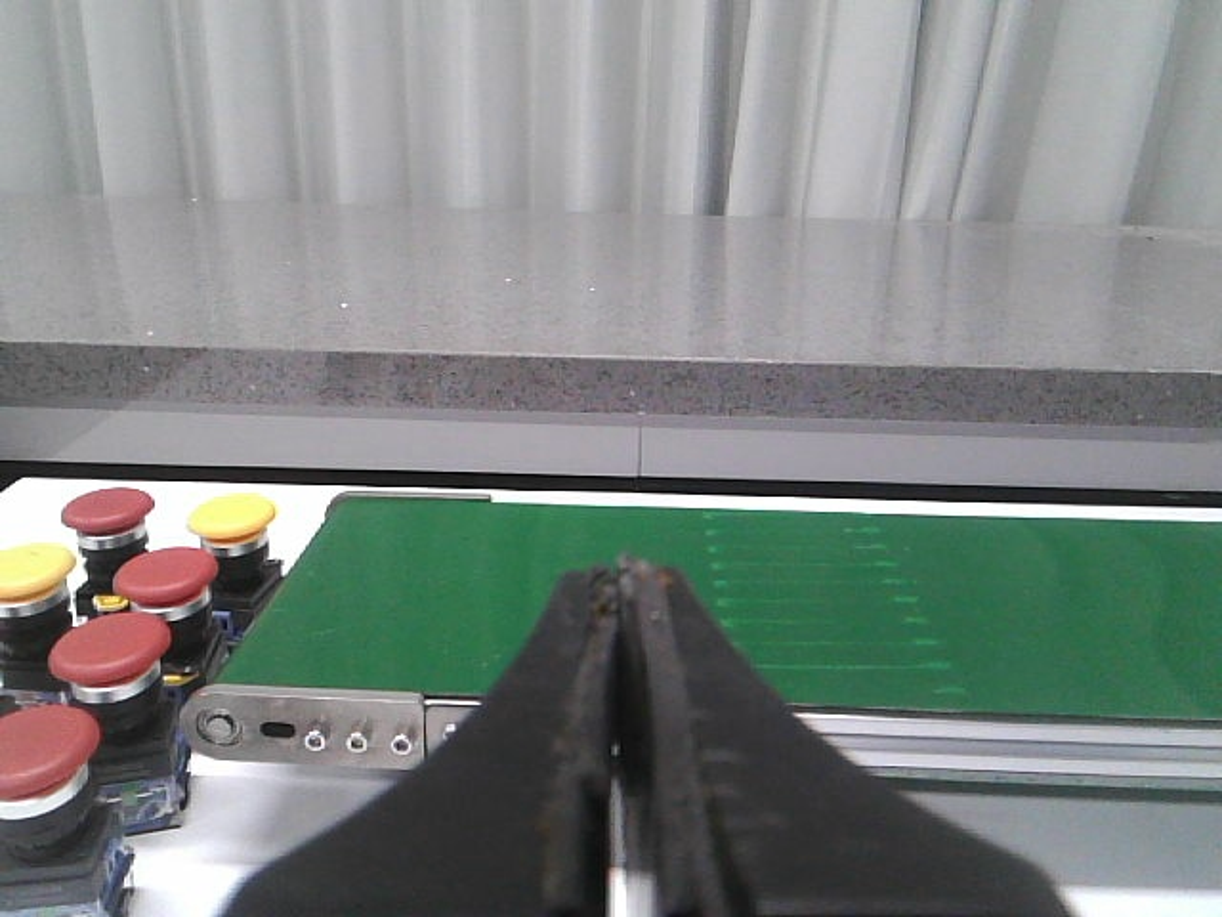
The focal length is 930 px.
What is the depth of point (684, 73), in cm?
104.0
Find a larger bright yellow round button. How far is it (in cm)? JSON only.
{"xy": [235, 516], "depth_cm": 42.5}
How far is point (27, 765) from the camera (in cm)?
27.9
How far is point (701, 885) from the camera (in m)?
0.065
